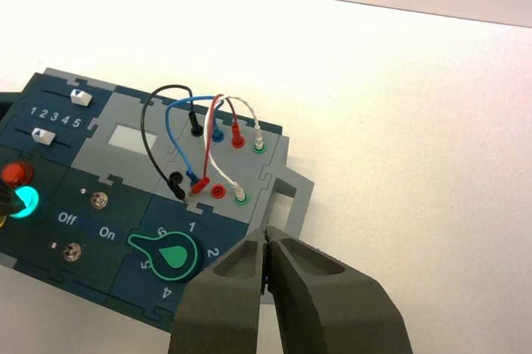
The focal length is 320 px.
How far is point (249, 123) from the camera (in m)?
0.348
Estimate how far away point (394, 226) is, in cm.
34.9
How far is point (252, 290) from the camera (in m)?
0.079
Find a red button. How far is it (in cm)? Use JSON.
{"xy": [17, 174], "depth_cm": 33.0}
